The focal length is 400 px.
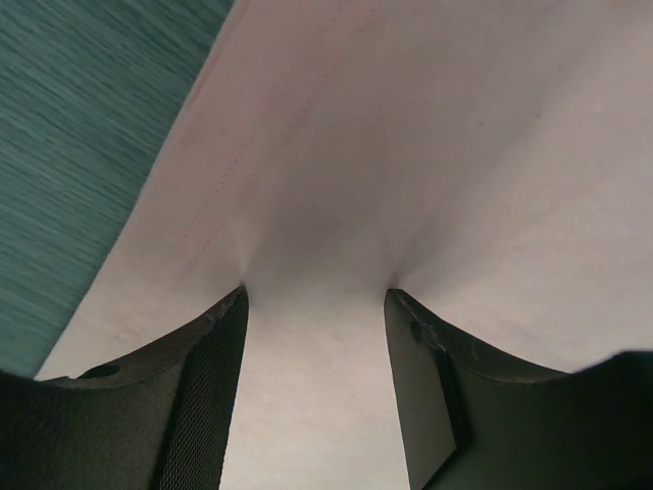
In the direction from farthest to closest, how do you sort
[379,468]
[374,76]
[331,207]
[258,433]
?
[379,468] → [258,433] → [331,207] → [374,76]

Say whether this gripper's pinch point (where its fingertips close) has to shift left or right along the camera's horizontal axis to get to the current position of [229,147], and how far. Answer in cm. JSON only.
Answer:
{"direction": "left", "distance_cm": 2.6}

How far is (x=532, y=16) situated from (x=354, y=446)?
0.649 feet

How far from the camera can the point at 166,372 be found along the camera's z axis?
0.235 ft

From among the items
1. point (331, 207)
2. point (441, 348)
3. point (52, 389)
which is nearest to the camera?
point (52, 389)

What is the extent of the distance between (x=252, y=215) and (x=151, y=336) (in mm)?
72

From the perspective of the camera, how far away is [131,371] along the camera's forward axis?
0.237 ft

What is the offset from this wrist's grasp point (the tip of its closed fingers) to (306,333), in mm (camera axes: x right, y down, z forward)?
(-5, 16, 12)

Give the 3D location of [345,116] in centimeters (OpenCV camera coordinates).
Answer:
(0.5, -3.7, 11.5)

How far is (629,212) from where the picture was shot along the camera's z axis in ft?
0.444

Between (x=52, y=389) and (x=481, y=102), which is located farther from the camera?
(x=481, y=102)

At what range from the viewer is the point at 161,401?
0.221 ft

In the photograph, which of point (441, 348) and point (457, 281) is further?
point (457, 281)

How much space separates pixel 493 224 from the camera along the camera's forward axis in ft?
0.445

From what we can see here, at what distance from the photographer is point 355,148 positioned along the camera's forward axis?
0.394 ft

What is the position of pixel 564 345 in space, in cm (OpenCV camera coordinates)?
(10.1, 4.2, 16.9)

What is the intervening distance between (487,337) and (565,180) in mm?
70

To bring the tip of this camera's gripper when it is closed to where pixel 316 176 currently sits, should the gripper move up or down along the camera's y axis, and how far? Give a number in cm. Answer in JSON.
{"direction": "up", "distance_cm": 4.0}

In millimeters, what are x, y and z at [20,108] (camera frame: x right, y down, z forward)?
(-87, -39, 112)

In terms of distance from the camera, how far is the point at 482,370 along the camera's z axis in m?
0.071

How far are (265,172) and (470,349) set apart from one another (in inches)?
3.03

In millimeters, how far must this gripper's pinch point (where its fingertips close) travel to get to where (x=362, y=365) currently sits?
45

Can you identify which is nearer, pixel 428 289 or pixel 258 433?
pixel 428 289

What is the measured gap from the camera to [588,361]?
176mm

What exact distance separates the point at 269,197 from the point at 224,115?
0.028m

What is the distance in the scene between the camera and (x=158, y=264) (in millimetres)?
142

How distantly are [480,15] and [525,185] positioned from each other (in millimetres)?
53
